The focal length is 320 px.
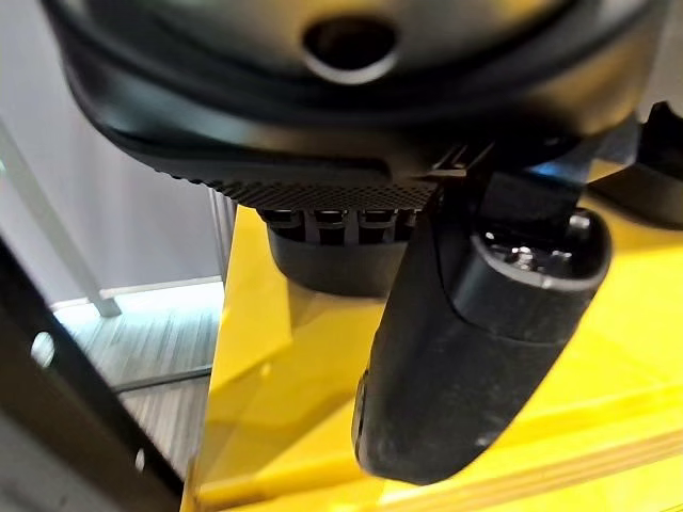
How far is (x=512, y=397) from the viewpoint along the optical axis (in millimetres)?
67

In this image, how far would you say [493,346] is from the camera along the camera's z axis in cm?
6.2

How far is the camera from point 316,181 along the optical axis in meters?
0.07

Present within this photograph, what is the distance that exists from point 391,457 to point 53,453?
88mm

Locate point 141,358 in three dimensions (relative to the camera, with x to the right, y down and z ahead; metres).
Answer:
(-0.572, 0.234, 0.858)

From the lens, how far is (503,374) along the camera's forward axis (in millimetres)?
64

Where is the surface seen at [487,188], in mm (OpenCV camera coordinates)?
(23, -14, 56)

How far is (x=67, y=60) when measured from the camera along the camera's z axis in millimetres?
48

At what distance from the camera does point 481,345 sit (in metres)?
0.06

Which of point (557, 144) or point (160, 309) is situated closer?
point (557, 144)

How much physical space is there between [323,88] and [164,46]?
0.074 ft

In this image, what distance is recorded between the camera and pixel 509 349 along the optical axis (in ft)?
0.20

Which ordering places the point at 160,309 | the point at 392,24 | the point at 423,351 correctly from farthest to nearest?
the point at 160,309, the point at 423,351, the point at 392,24

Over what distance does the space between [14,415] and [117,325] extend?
41.66 inches

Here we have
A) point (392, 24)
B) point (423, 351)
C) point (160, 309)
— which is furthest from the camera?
point (160, 309)

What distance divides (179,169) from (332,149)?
0.03 m

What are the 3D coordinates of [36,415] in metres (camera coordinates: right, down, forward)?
(-0.076, 0.035, 0.076)

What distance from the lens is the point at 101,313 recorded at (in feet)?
3.15

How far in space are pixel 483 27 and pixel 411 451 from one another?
0.08 m

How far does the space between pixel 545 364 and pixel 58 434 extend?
0.12 meters

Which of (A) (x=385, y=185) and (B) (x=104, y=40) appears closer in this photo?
(B) (x=104, y=40)

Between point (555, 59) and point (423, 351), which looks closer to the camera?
point (555, 59)

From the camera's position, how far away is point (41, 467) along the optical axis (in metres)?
0.08
